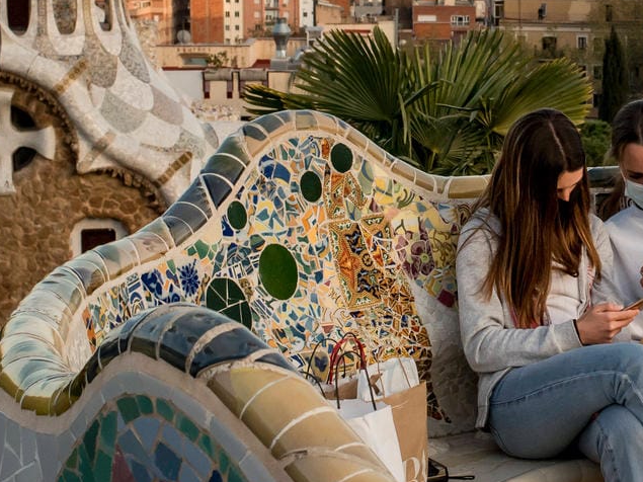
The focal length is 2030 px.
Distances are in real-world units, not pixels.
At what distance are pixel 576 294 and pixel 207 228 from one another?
0.80 metres

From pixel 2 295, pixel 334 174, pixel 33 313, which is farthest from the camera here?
pixel 2 295

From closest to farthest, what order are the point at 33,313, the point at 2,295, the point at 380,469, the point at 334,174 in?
the point at 380,469, the point at 33,313, the point at 334,174, the point at 2,295

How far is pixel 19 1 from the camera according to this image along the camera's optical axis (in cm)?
1190

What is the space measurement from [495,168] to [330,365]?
22.5 inches

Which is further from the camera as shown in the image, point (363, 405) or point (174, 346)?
point (363, 405)

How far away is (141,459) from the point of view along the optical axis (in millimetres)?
2890

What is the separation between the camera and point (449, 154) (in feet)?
27.1

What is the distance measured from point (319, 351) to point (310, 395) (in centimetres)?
182

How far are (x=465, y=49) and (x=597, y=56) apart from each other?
153 ft

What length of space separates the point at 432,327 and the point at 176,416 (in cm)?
190

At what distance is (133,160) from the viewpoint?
37.8ft

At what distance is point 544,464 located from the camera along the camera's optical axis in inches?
164

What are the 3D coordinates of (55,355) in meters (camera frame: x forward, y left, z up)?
(3.57, 0.46, -0.20)

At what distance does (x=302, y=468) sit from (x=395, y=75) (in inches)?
224

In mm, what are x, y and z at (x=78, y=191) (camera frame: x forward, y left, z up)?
(11646, 1361, 280)

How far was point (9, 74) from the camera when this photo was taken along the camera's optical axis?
11.6 metres

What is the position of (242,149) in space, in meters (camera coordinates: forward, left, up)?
(4.47, 0.17, 0.20)

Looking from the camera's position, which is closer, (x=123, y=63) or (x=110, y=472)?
(x=110, y=472)

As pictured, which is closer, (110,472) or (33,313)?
(110,472)

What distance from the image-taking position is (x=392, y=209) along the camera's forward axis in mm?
4717

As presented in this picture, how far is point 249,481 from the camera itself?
266 centimetres

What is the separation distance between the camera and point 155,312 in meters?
2.93
